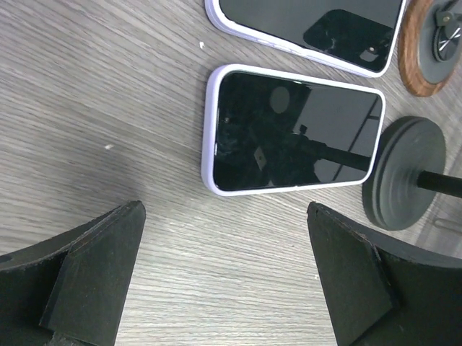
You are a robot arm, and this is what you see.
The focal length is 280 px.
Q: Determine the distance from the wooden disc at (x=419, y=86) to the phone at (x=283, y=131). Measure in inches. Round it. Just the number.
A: 6
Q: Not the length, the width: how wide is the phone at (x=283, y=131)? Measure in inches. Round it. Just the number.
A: 3
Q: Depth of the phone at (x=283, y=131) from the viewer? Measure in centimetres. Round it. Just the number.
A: 18
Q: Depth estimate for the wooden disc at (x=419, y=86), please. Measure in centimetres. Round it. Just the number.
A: 25
